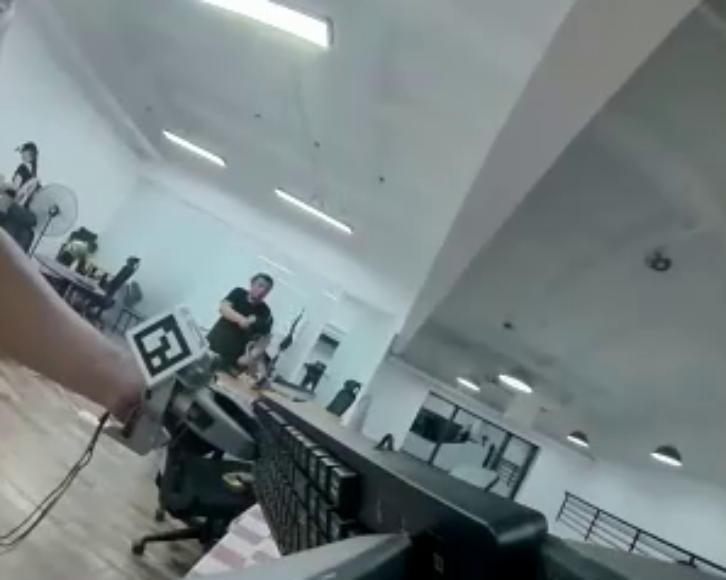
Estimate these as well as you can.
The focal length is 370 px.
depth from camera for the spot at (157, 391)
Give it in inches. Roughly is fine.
15 inches.
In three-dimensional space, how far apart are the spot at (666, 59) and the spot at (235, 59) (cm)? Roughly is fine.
441 centimeters.
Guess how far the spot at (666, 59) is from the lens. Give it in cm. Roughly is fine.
165 centimeters.
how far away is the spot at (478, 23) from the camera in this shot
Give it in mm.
2488 millimeters.
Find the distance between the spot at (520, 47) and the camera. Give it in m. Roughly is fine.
2.43 meters.
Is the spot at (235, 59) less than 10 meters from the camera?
Yep.
